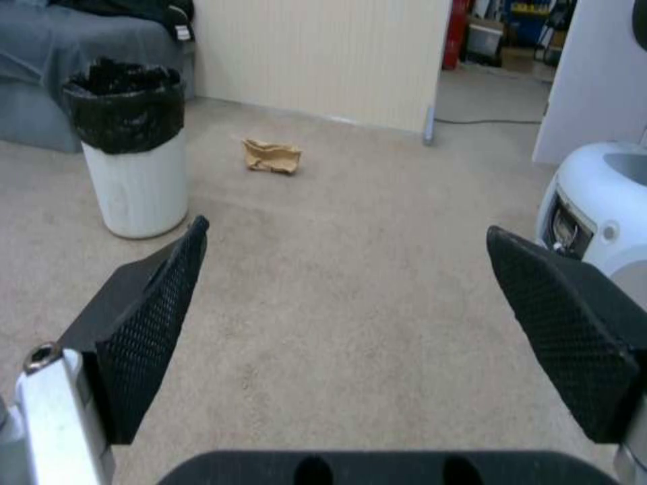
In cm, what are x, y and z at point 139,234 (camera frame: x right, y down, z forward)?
(-42.9, -1.6, 75.9)

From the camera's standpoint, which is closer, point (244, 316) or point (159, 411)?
point (159, 411)

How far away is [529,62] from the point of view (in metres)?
4.482

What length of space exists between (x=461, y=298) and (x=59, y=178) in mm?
1128

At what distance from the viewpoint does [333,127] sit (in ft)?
5.088

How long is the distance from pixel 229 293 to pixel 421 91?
1249 millimetres

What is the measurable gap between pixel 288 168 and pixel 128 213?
49.9 cm

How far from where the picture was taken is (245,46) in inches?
63.33

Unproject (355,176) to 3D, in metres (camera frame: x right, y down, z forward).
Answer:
(0.109, -0.173, 1.149)

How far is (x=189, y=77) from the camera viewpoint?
1645 mm

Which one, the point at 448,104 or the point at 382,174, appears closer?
the point at 382,174

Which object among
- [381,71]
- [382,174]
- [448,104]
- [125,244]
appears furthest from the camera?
[448,104]

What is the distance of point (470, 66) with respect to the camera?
144.25 inches

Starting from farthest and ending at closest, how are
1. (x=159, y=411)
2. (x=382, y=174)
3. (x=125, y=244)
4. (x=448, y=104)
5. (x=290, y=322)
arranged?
(x=448, y=104)
(x=382, y=174)
(x=125, y=244)
(x=290, y=322)
(x=159, y=411)

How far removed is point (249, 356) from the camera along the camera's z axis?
0.547 metres

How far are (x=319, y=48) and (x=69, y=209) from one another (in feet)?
3.749

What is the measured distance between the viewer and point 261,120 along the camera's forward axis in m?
1.521

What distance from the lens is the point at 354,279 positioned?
2.368 feet

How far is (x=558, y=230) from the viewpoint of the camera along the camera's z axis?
2.374ft

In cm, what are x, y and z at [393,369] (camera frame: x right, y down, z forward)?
(11.7, 15.9, 55.1)

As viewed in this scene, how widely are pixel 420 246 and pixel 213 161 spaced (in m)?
0.731

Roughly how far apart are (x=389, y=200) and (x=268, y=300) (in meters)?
0.527

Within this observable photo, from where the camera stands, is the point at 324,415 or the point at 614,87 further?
the point at 614,87
